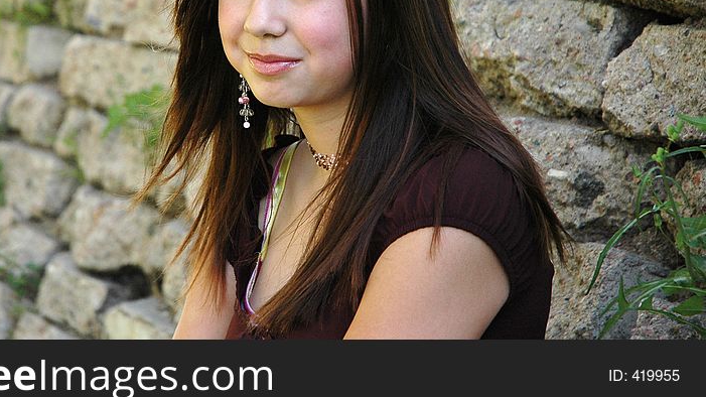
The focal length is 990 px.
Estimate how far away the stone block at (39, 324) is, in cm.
390.0
